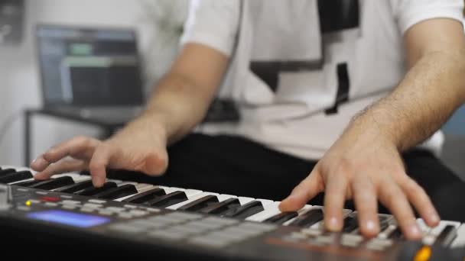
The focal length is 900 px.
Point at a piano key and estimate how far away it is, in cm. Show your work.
Pixel: (191, 200)
Edge pixels: (167, 208), (217, 193)
Size in pixels = sqrt((217 - 167)**2 + (208 - 193)**2) = 52 px
Physical size ~ 6.5 cm
Distance from the camera = focal length * physical size / size in pixels = 900 * 6.5 / 52 = 112.5 cm
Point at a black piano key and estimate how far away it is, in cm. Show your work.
Pixel: (53, 183)
Edge pixels: (29, 187), (73, 180)
Size in pixels = sqrt((73 - 29)**2 + (187 - 180)**2) = 45 px
Physical size ~ 5.9 cm
Distance from the camera = focal length * physical size / size in pixels = 900 * 5.9 / 45 = 118.0 cm
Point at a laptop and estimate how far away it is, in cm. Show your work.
Pixel: (90, 72)
Edge pixels: (35, 37), (142, 104)
Size in pixels = sqrt((142 - 35)**2 + (104 - 37)**2) = 126 px
Physical size ~ 40.9 cm
Distance from the camera = focal length * physical size / size in pixels = 900 * 40.9 / 126 = 292.1 cm
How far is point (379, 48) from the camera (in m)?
1.703
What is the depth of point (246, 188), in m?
1.525
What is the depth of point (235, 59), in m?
1.889
